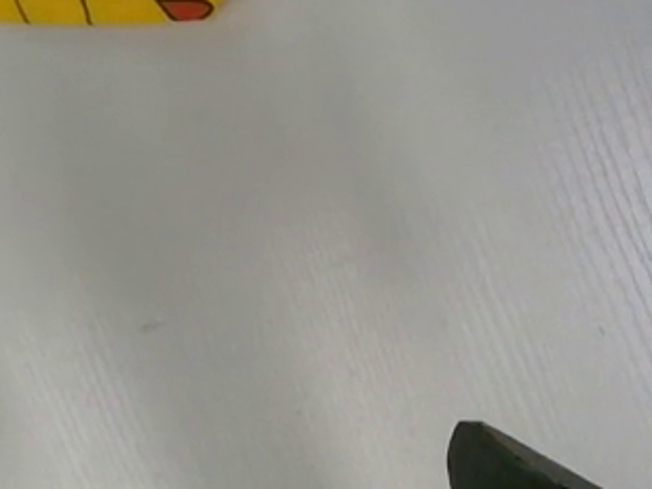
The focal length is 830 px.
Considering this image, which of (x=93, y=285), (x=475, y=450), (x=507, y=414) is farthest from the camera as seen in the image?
(x=93, y=285)

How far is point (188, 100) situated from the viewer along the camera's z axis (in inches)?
14.26

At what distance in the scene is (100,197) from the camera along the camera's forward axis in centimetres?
37.3

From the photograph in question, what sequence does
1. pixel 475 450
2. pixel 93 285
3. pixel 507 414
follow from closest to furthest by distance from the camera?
pixel 475 450 < pixel 507 414 < pixel 93 285

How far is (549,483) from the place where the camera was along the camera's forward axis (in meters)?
0.111

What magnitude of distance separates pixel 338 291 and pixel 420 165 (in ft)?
0.205

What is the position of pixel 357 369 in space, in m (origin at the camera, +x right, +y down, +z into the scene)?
(0.013, 0.055, 0.360)

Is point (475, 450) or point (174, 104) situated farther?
point (174, 104)

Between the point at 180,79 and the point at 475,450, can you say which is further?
the point at 180,79

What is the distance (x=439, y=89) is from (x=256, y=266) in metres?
0.105

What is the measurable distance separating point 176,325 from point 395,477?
11.9cm

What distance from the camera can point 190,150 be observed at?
364 mm

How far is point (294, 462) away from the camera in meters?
0.369

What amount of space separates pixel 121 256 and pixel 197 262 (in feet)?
0.121

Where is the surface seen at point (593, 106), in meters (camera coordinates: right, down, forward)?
(0.101, -0.052, 0.336)

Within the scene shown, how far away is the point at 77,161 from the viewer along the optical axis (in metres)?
0.374

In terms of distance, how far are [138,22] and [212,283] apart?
0.386 ft

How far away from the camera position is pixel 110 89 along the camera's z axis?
36.8cm

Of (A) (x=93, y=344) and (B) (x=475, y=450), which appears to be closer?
(B) (x=475, y=450)

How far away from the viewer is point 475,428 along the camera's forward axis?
139 mm

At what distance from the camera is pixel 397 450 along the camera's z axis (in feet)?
1.183

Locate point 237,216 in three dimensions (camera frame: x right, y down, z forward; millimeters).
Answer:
(-39, -12, 363)

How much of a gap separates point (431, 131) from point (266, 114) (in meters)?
0.069
